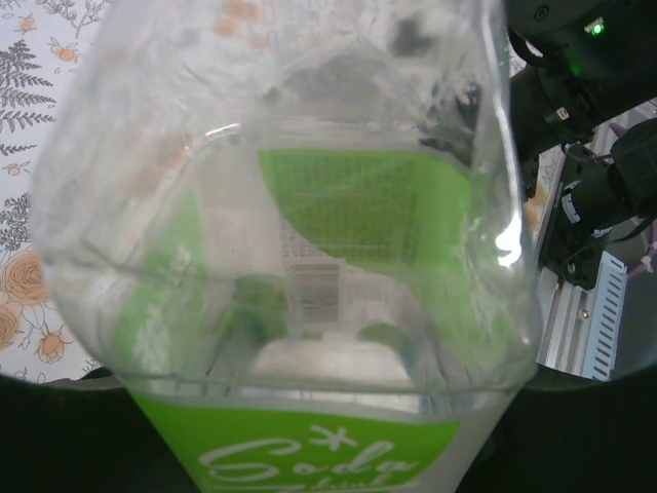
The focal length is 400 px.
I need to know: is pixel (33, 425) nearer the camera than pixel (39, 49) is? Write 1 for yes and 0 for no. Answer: 1
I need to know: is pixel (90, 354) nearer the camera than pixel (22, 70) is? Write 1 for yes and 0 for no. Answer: 1
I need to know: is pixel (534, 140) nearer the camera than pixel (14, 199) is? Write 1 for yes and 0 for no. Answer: 1
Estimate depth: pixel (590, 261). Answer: The depth is 455 millimetres.
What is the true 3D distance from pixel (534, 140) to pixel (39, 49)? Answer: Somewhere around 424 millimetres.
